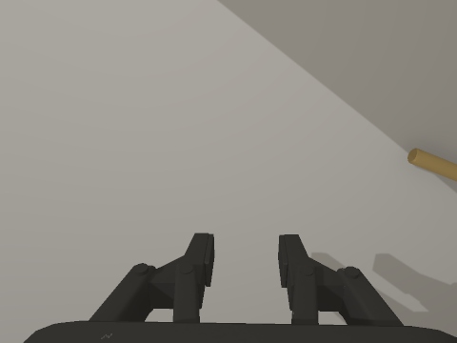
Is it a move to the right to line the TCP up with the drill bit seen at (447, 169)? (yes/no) Yes.
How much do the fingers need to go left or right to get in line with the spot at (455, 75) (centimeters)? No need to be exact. 10 cm to the right.
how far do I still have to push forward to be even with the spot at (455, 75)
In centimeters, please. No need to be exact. 5 cm.
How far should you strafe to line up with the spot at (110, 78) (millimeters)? 63 mm to the left.
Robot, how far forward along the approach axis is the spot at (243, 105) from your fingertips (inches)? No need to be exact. 2 in.
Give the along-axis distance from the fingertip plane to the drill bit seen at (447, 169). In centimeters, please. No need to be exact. 4 cm.
